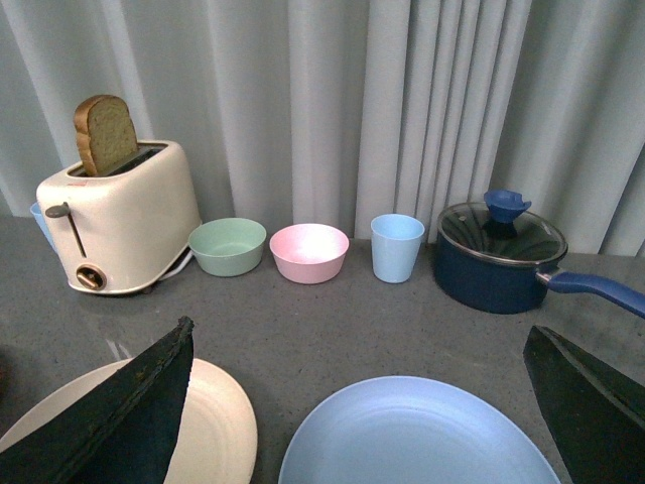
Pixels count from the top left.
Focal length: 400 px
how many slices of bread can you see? one slice
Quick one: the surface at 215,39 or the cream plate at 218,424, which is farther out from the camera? The surface at 215,39 is the more distant one.
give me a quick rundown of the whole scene A dark grey tabletop in front of a pale curtain, with a cream toaster holding bread on the left and a dark blue lidded pot on the right. A green bowl, a pink bowl and a light blue cup stand between them. A cream plate and a light blue plate are in the foreground, with dark gripper fingers coming in from both sides.
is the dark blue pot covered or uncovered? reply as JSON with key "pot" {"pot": "covered"}
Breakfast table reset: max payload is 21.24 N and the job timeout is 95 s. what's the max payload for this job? 21.24 N
